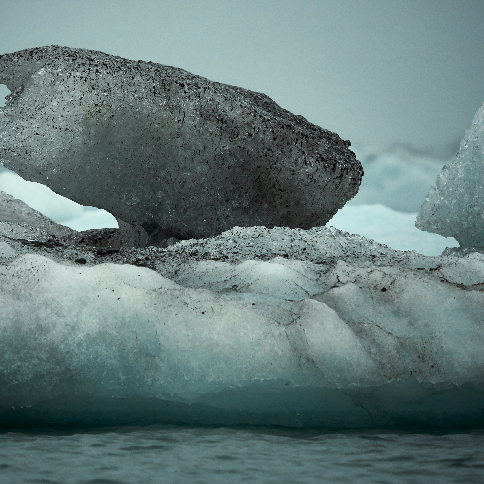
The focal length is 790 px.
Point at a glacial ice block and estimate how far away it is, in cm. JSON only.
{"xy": [163, 143], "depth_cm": 368.4}
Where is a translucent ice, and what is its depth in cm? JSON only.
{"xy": [7, 210], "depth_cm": 486.9}
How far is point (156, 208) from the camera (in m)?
3.844
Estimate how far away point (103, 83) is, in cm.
350.6
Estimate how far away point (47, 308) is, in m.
2.500
